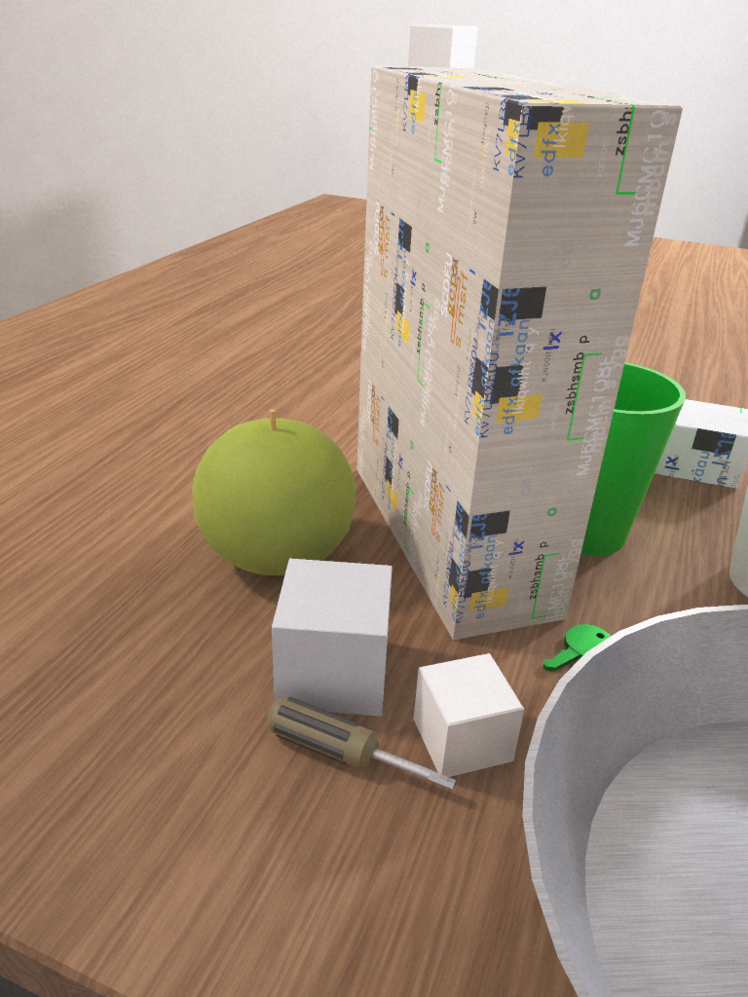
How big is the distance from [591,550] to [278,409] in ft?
0.84

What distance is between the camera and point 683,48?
2.65 m

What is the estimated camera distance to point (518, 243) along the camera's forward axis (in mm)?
272

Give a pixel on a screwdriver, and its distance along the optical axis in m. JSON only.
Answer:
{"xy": [338, 738], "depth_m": 0.300}

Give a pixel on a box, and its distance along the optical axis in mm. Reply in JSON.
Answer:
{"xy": [499, 323], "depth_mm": 286}

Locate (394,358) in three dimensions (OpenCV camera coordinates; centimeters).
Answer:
(1.1, -7.2, 40.0)

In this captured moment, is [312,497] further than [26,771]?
Yes

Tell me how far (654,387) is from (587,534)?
87 mm

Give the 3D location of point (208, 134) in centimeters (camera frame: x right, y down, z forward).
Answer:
(-51.7, -113.9, 243.1)

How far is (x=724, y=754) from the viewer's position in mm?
314

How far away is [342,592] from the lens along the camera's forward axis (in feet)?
1.07

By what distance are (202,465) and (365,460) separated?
4.94 inches

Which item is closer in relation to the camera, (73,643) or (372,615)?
(372,615)

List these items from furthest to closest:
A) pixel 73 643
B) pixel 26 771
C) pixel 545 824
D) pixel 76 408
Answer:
pixel 76 408
pixel 73 643
pixel 26 771
pixel 545 824

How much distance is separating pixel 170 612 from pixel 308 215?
2.824 ft

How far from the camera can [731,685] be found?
32.8 centimetres

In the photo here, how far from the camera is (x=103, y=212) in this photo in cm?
247.5

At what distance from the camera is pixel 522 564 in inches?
14.01

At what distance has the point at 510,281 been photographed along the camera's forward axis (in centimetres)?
27.9
